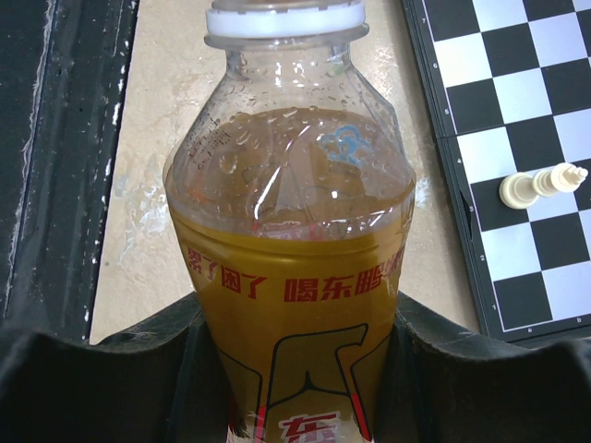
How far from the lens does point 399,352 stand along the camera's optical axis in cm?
8.0

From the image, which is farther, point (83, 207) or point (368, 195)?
point (83, 207)

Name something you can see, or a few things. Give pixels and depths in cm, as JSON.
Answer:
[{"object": "amber bottle", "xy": [291, 240], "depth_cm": 6.3}]

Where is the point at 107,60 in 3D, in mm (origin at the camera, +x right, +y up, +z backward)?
(-155, 133, -285)

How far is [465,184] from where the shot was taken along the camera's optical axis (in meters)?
0.258

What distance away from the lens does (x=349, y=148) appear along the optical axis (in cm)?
6.9

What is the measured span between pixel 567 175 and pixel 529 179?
31 millimetres

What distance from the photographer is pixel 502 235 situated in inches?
10.03

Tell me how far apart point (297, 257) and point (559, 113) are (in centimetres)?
28.3

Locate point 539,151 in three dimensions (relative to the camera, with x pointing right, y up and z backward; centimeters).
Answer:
(17.0, 5.4, -25.8)

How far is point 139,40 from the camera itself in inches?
11.37

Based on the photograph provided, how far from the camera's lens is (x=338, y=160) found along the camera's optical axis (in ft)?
0.223

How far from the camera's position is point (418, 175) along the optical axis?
27.9 centimetres

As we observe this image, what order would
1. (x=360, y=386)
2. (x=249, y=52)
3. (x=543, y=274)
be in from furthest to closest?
(x=543, y=274), (x=360, y=386), (x=249, y=52)

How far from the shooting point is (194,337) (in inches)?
3.14

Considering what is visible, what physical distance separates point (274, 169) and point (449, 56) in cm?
25.4

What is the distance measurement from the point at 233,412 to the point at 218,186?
0.069m

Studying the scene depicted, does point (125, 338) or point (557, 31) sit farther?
point (557, 31)
